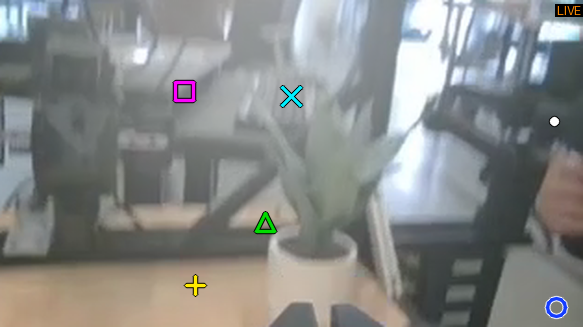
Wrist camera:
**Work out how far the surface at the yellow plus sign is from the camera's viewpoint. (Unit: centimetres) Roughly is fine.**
70 cm

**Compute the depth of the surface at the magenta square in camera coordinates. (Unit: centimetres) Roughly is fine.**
138 cm

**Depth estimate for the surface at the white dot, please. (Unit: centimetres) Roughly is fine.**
83 cm

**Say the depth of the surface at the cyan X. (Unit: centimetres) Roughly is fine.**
131 cm

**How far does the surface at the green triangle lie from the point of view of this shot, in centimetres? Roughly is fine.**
86 cm

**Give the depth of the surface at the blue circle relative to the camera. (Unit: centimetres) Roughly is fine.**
258 cm

